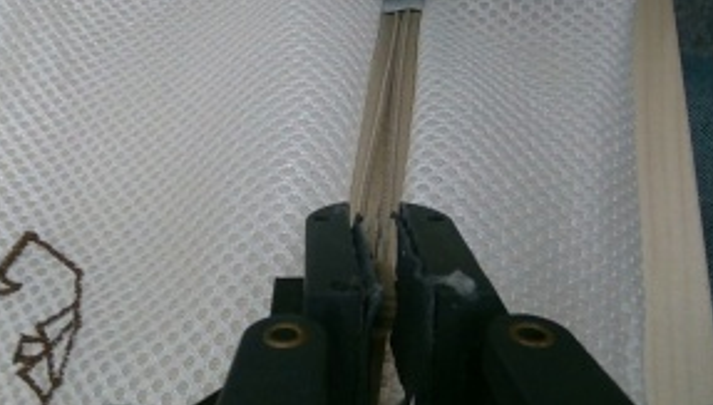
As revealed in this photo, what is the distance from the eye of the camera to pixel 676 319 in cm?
13.8

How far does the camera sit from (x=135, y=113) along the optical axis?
16.7cm

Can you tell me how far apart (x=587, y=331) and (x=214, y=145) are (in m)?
0.11

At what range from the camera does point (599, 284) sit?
137mm

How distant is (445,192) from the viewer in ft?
0.48

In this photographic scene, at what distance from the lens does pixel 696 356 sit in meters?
0.13

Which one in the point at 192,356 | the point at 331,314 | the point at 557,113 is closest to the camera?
the point at 331,314

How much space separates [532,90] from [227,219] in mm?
96

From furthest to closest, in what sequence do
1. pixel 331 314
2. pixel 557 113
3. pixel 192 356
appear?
pixel 557 113
pixel 192 356
pixel 331 314

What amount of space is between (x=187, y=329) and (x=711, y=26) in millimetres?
1176

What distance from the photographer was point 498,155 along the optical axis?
153 mm

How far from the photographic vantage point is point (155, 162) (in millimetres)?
159

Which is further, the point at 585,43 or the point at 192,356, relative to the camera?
the point at 585,43

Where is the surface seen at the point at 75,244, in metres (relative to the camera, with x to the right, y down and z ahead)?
(-0.079, 0.012, 0.147)

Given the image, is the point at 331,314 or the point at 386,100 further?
the point at 386,100

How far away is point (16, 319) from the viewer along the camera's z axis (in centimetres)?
13.7

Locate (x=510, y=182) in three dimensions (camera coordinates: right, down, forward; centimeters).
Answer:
(4.2, -0.5, 14.9)

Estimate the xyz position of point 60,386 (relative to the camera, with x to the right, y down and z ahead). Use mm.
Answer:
(-74, 46, 130)

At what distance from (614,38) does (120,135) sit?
154 mm

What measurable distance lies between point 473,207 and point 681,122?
73mm

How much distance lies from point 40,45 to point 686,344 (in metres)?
0.21

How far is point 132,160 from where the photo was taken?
159 millimetres
